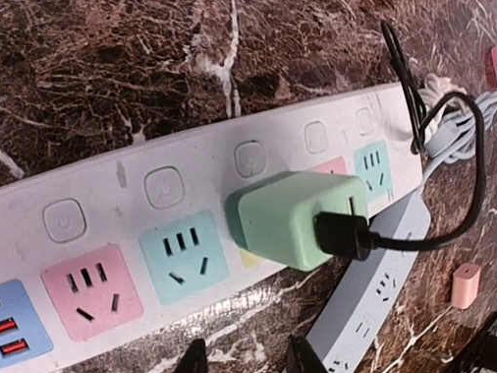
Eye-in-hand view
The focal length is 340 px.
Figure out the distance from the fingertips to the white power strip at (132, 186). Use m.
Around 0.073 metres to the white power strip at (132, 186).
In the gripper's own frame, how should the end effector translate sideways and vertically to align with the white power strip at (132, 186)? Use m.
In the gripper frame, pointing the fingers straight at the white power strip at (132, 186) calls for a shift of 0.045 metres to the left and 0.031 metres up.
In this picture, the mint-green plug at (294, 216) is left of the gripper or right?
Confirmed: right.
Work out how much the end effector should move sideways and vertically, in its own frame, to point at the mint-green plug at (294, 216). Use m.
To center the mint-green plug at (294, 216) on the tool axis, the gripper moves 0.015 metres to the right and 0.030 metres up.
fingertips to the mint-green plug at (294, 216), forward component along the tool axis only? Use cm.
It's 3.0 centimetres.
